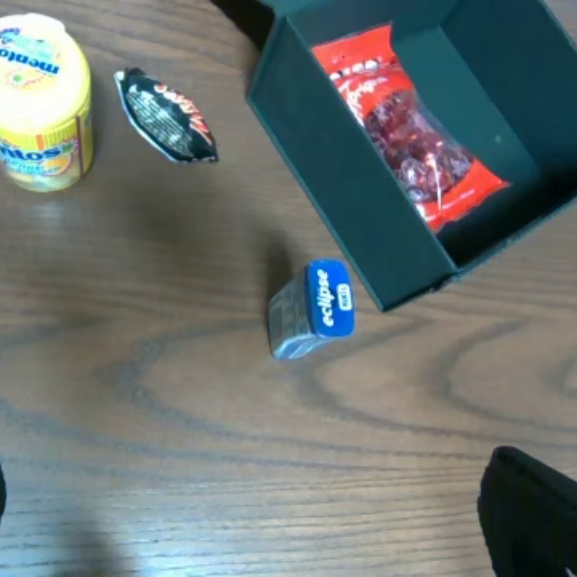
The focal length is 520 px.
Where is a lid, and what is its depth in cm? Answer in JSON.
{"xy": [26, 64], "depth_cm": 23.6}
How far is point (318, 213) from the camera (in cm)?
35.7
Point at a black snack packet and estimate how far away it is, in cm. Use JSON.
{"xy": [164, 114], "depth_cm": 33.3}
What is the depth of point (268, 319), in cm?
32.8
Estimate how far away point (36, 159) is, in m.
0.27
